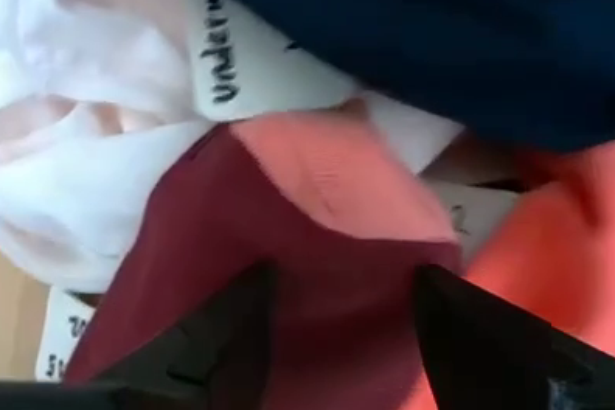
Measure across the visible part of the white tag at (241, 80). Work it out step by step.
Real span ≈ 2.2 cm
Edges: (216, 120), (275, 30)
Span in the image = √((275 − 216)² + (120 − 30)²) = 108 px
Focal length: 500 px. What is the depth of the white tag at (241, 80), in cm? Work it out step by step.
Depth = focal length × real span ÷ span in the image = 500 × 2.2 ÷ 108 = 10.2 cm
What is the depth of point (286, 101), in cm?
10.5
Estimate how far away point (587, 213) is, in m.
0.118
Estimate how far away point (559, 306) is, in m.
0.117
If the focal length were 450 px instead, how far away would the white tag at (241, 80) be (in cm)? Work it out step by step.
Depth = focal length × real span ÷ span in the image = 450 × 2.2 ÷ 108 = 9.2 cm
